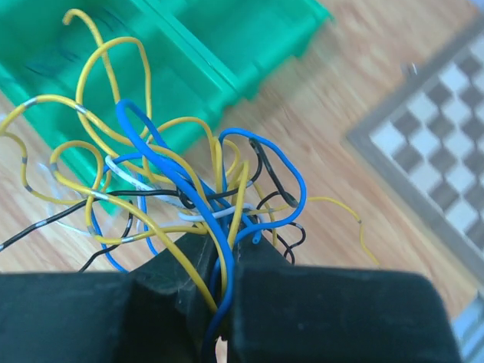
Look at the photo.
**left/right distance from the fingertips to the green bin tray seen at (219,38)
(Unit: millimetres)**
19 mm to the left.

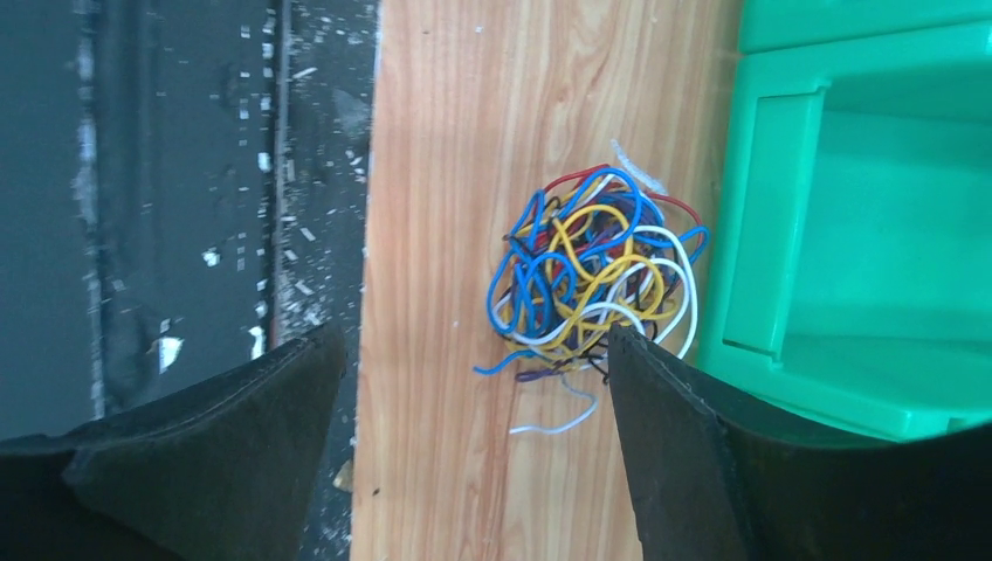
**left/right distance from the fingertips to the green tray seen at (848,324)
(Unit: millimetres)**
168 mm to the right.

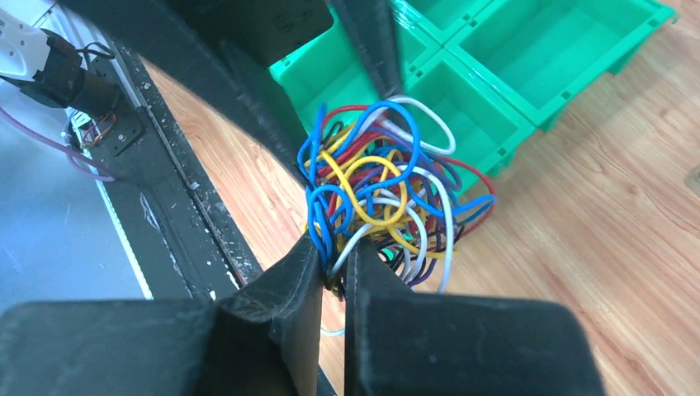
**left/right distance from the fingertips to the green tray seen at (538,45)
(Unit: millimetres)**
219 mm to the right.

